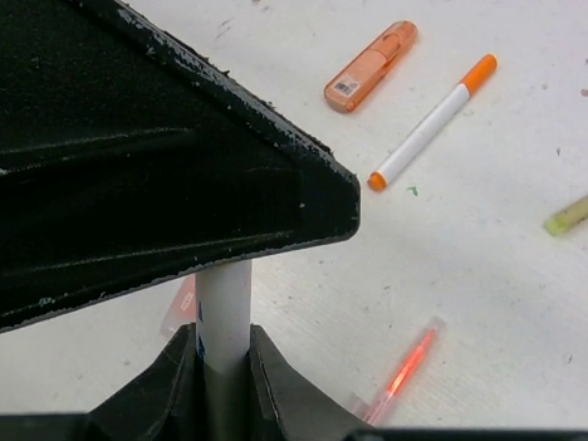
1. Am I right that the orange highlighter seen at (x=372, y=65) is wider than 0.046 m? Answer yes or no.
no
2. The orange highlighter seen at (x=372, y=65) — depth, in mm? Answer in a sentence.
From the viewpoint of this photo, the orange highlighter seen at (x=372, y=65) is 352 mm away.
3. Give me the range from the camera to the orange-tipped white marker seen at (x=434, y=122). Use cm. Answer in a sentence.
The depth of the orange-tipped white marker seen at (x=434, y=122) is 32.8 cm.
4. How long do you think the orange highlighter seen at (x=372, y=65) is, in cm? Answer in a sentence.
The object referred to as the orange highlighter seen at (x=372, y=65) is roughly 8.7 cm long.
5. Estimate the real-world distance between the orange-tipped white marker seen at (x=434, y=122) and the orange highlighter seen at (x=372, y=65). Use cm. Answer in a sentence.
The 3D distance between the orange-tipped white marker seen at (x=434, y=122) and the orange highlighter seen at (x=372, y=65) comes to 6.3 cm.
